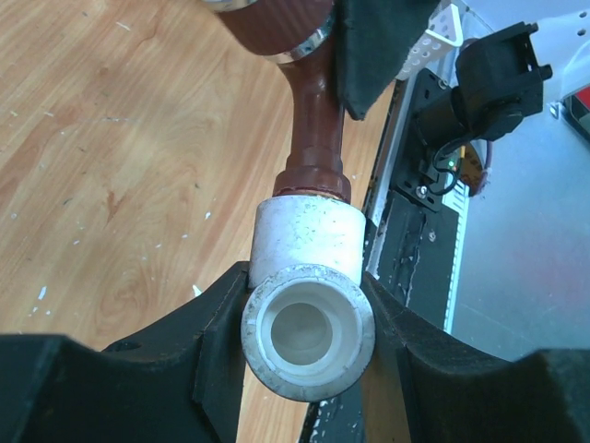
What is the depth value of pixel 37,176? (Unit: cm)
27.5 cm

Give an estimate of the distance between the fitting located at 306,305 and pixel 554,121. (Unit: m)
0.748 m

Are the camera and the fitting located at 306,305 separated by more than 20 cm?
nope

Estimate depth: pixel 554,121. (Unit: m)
0.671 m

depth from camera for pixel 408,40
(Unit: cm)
15.2 cm

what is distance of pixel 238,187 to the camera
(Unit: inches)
13.6 in

